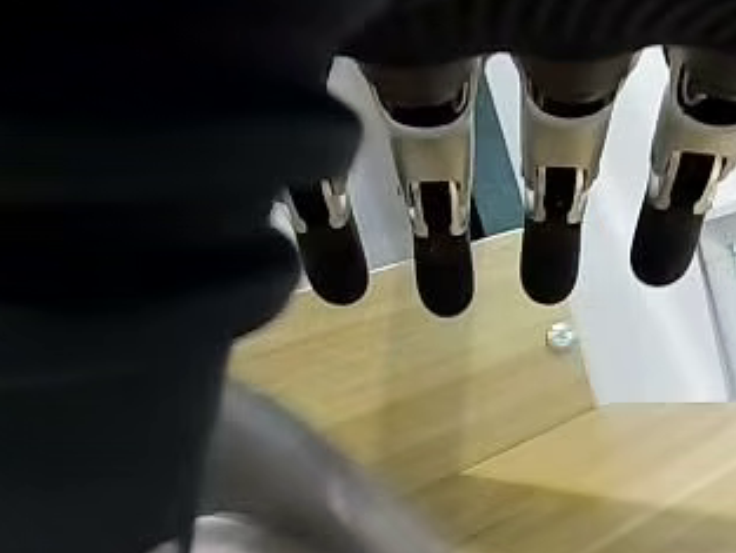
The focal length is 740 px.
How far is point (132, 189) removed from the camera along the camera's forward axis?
54 millimetres

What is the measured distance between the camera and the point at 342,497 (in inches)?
7.04

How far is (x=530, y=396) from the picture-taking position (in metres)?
0.460

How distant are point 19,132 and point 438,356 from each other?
0.403 metres

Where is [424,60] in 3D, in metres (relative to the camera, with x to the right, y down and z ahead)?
(0.007, -0.023, 0.087)

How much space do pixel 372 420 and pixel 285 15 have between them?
1.227ft

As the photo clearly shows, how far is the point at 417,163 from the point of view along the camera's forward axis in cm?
15.6

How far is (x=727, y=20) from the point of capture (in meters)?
0.081

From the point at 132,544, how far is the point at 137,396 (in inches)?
0.53

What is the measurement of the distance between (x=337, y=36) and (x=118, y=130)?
0.057 ft

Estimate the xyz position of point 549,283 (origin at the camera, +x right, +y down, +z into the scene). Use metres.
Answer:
(0.042, 0.001, 0.172)

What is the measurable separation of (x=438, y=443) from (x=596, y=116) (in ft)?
1.013

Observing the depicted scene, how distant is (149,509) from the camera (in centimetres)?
6.2

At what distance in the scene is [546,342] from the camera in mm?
475

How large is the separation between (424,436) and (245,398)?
241 millimetres

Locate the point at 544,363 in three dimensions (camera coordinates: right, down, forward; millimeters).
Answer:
(114, 55, 471)

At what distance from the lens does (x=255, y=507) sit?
0.178 meters

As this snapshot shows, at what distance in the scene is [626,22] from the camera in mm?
80
